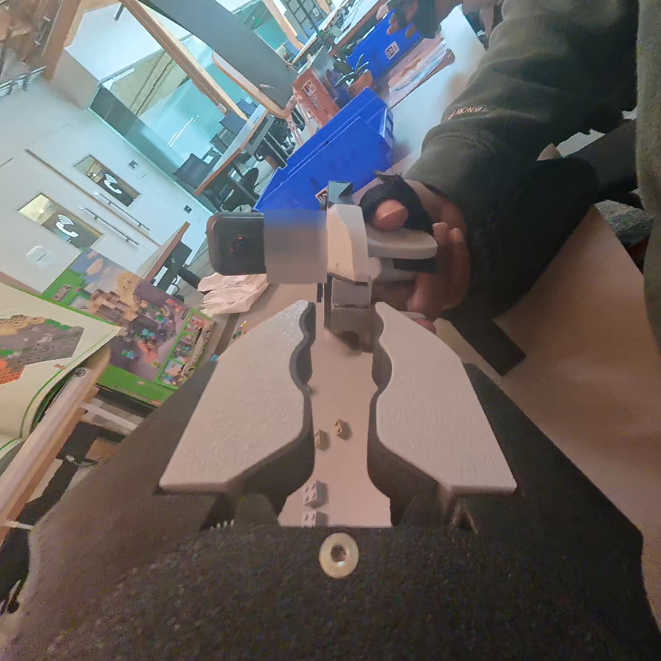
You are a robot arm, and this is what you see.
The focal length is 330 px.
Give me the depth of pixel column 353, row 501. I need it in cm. roughly 26.4cm
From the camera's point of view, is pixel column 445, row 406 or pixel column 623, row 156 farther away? pixel column 623, row 156
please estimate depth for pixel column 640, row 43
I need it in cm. roughly 13.7cm
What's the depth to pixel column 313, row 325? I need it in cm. roughly 12.6cm
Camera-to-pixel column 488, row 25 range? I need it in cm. roughly 61.8cm
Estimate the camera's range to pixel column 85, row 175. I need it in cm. roughly 498.7cm
